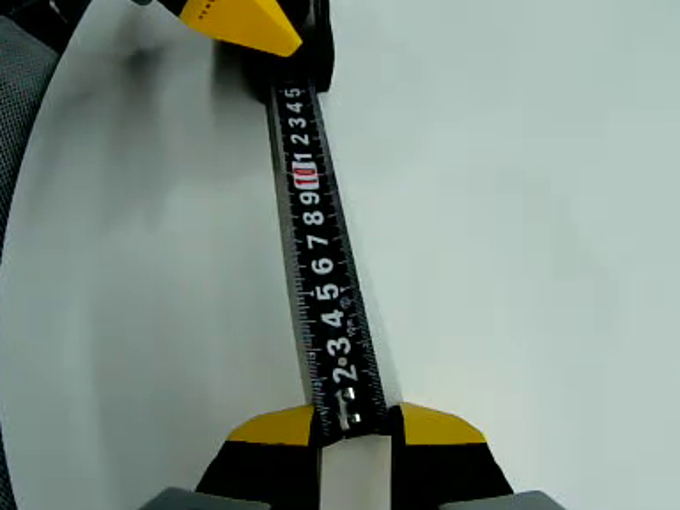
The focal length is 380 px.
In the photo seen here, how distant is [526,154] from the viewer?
16.3 centimetres

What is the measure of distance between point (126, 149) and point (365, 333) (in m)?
0.158

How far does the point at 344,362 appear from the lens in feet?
0.386

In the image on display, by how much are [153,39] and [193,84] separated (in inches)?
2.73

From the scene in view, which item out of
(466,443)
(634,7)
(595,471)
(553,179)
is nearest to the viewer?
(466,443)

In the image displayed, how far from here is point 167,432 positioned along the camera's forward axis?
0.432ft

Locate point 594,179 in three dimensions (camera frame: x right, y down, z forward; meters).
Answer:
(0.130, -0.036, 0.158)

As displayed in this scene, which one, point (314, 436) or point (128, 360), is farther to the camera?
point (128, 360)

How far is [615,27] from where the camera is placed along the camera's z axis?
7.77 inches

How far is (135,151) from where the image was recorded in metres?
0.174

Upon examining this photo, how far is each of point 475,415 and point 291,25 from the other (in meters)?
0.177

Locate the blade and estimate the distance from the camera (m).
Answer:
(312, 248), 0.131 m

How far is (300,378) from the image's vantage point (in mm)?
138

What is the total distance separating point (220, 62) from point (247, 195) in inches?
3.67

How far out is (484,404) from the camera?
0.430 feet

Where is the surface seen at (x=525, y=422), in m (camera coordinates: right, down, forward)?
(0.073, 0.069, 0.128)

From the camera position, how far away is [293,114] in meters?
0.154

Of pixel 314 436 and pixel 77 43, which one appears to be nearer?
pixel 314 436
